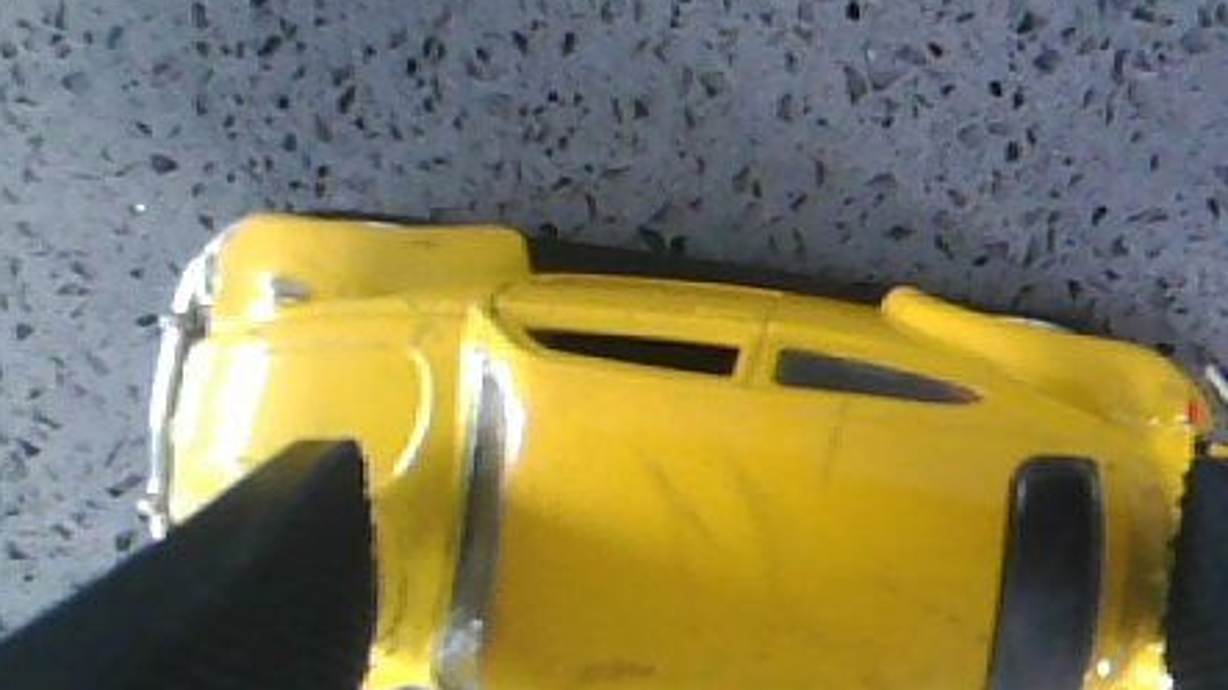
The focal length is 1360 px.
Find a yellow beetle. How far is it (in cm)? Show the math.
Position in the image: (713, 533)
Edge pixels: (155, 436), (1164, 587)
Span in pixels = √((1164 − 155)² + (587 − 436)²) = 1020 px
Real span ≈ 9.0 cm
Distance = focal length × real span / span in pixels = 1360 × 9.0 / 1020 = 12.0 cm
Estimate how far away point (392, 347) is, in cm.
11.9
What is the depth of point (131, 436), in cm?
15.5
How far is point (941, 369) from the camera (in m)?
0.119
